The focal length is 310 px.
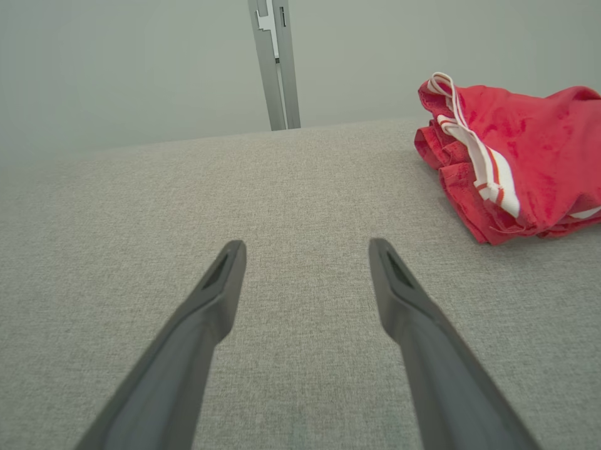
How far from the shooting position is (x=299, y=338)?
0.612ft

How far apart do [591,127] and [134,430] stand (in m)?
0.336

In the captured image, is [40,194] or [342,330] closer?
[342,330]

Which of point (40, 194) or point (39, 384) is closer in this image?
point (39, 384)

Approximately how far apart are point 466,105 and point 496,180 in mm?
101

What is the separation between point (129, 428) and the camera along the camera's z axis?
0.053 metres

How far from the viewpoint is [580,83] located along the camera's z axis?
676 mm

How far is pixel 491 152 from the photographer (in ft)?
0.717

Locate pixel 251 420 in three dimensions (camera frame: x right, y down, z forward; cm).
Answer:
(-2.6, 10.3, 15.9)

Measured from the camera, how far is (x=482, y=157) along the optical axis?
0.739ft

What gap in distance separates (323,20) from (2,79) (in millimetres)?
752

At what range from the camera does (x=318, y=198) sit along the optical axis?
0.936ft

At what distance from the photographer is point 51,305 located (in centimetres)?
22.3

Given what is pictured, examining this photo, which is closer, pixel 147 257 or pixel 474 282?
pixel 474 282

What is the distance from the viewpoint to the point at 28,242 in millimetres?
284

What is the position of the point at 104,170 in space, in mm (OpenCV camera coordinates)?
(-254, -71, 391)

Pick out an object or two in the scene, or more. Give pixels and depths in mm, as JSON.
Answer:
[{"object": "garment", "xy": [546, 162], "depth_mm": 219}]

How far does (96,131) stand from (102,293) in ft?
2.333
